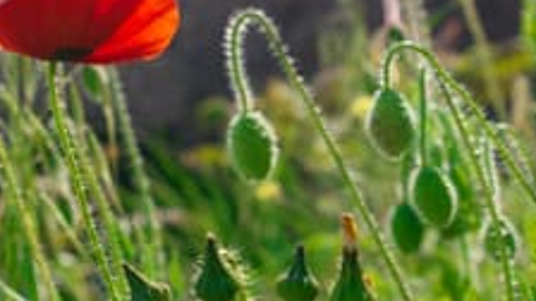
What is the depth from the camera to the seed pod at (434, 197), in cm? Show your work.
Edge pixels: (434, 166), (434, 227)
Real span across the view ~ 1.9 cm
Apparent span = 227 - 166 = 61 px
Focal length ~ 1200 px
Distance = focal length * real span / apparent span = 1200 * 1.9 / 61 = 37.4 cm
